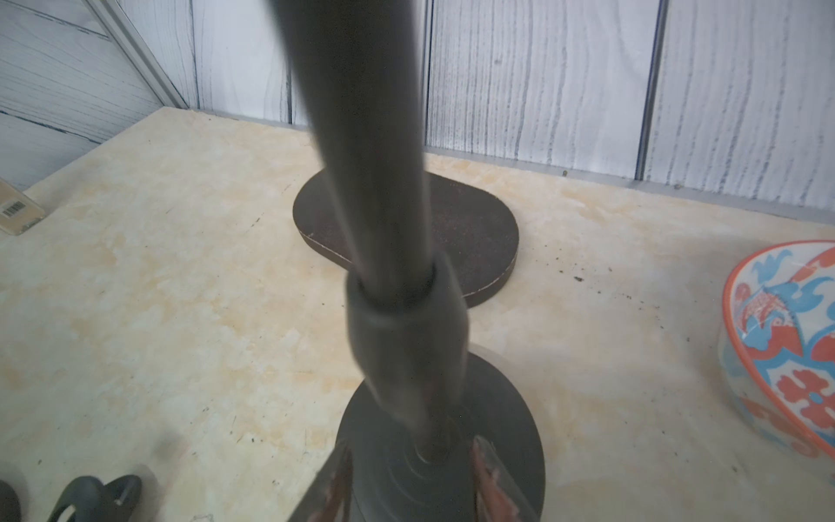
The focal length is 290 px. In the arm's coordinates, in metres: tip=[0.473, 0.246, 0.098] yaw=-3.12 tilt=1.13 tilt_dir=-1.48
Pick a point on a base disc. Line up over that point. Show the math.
Base disc: pixel (404, 488)
Going straight down, the gripper lands at: (435, 477)
Gap right in the picture ≈ -0.013 m
Gap up in the picture ≈ -0.007 m
Picture right, in the arm's axes = (cos(yaw), sin(yaw)) = (cos(-3.12), sin(-3.12)) = (-1.000, -0.022)
Picture up, in the arm's axes = (-sin(yaw), cos(yaw)) = (0.022, -1.000)
Move = gap right × picture right + gap up × picture up = -0.013 × (-1.000, -0.022) + (-0.007) × (0.022, -1.000) = (0.013, 0.007) m
New position = tip + move = (0.473, 0.246) + (0.013, 0.007) = (0.486, 0.253) m
Length of the move = √(0.013² + 0.007²) = 0.015 m
Lined up before moving (within 0.02 m)? 0.015 < 0.02, so yes
